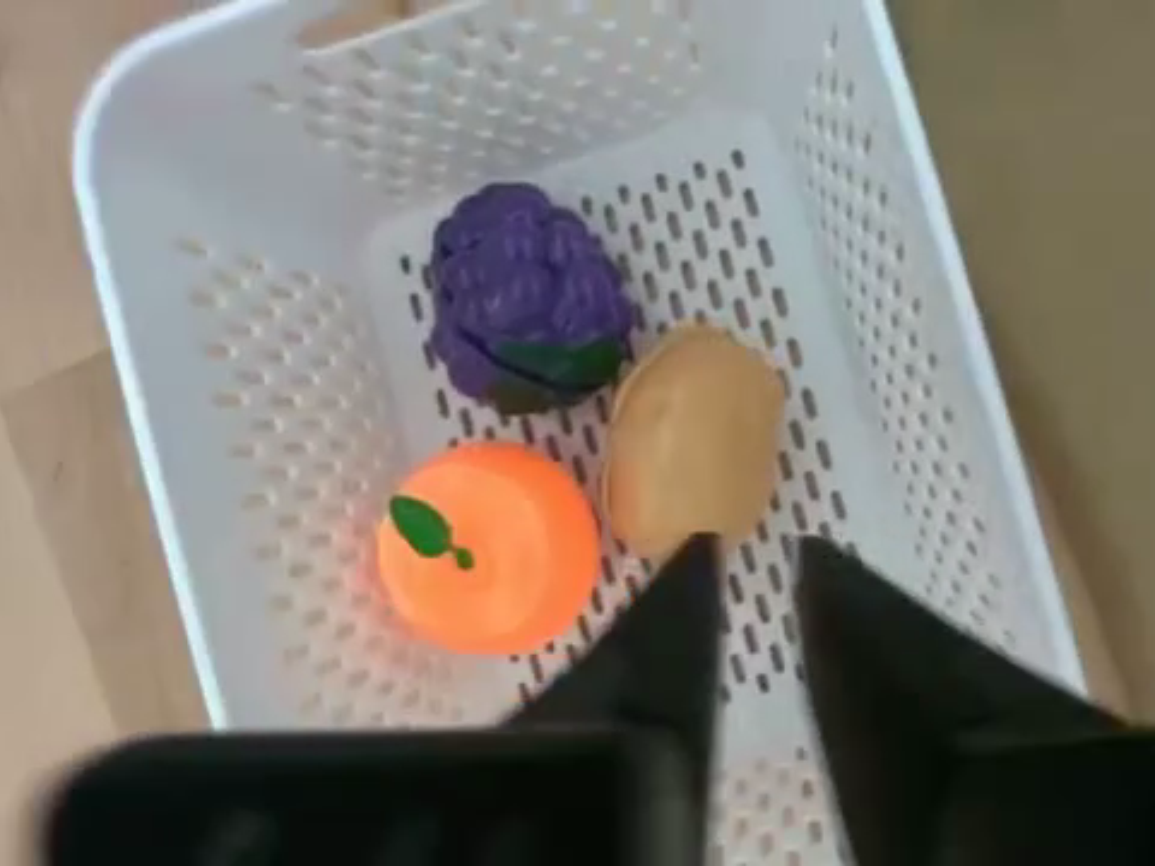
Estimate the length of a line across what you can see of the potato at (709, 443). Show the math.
Real size ≈ 4.1 cm
Edge pixels: (608, 435), (778, 450)
Apparent size = √((778 - 608)² + (450 - 435)²) = 171 px
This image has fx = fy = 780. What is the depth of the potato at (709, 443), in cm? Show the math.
Distance from the camera = focal length × real size / apparent size = 780 × 4.1 / 171 = 18.7 cm
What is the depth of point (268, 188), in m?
0.184
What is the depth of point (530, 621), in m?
0.180
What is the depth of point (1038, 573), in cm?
12.3
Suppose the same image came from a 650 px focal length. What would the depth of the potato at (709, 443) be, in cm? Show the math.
Distance from the camera = focal length × real size / apparent size = 650 × 4.1 / 171 = 15.6 cm
